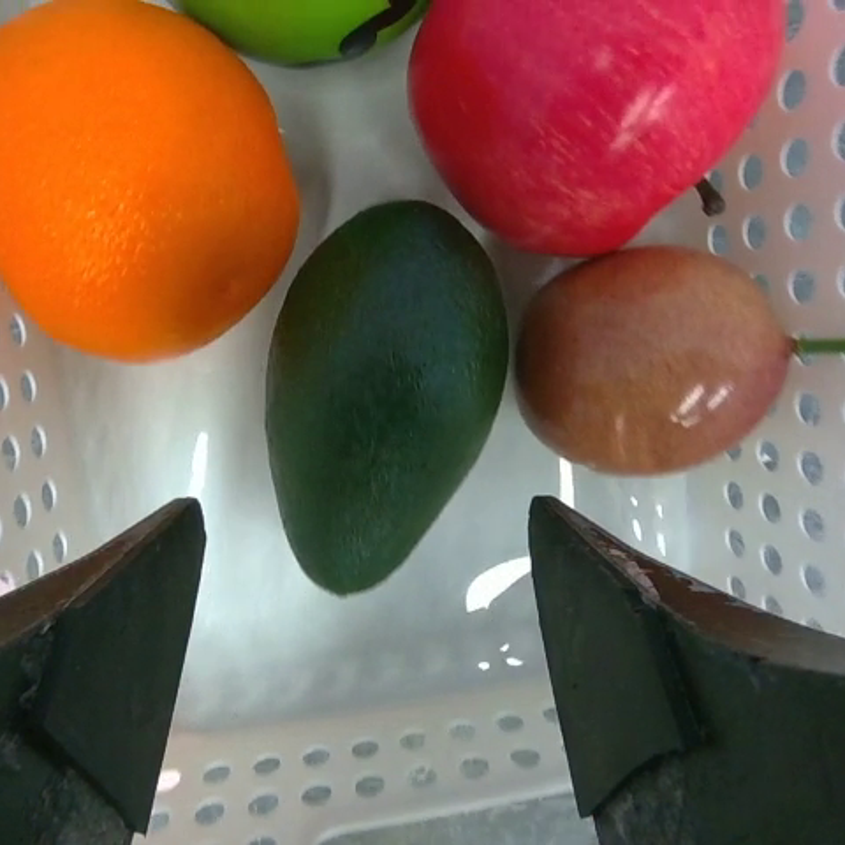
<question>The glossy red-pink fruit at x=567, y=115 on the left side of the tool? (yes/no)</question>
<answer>No</answer>
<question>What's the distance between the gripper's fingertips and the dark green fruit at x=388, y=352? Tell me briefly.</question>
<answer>approx 3.5 cm</answer>
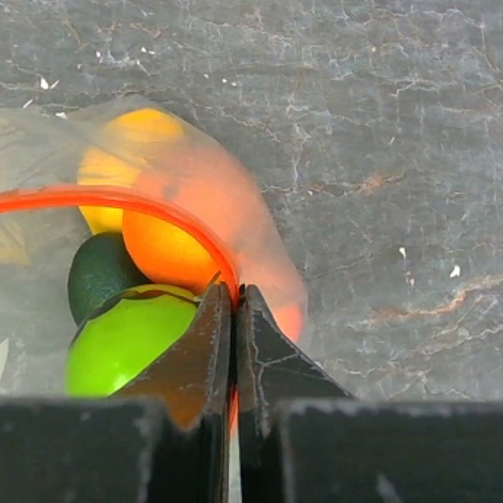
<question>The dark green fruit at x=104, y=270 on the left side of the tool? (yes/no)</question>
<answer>Yes</answer>
